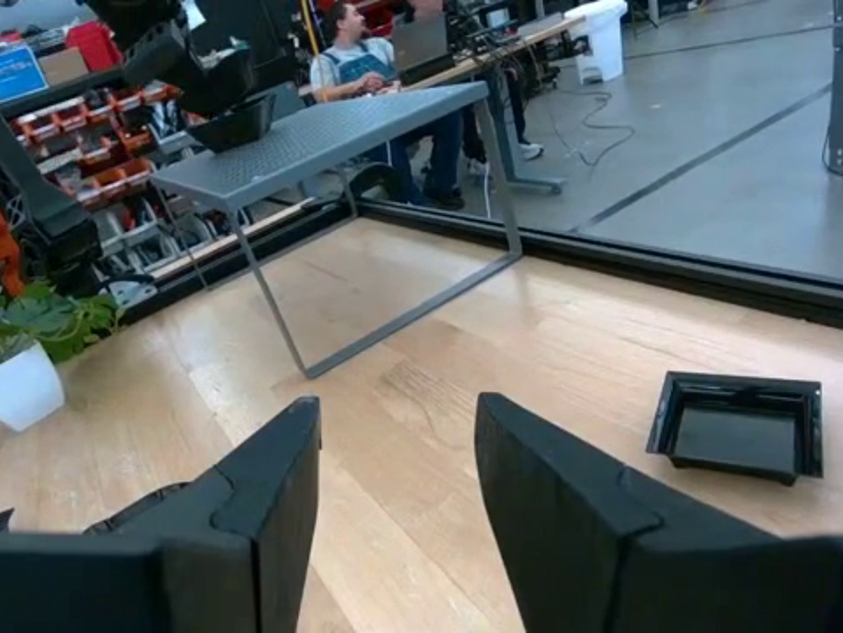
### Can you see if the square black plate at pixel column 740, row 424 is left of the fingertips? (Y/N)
N

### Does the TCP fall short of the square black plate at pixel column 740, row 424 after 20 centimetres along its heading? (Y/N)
N

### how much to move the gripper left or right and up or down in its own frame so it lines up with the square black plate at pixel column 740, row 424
17.9 centimetres to the right, then 8.4 centimetres down

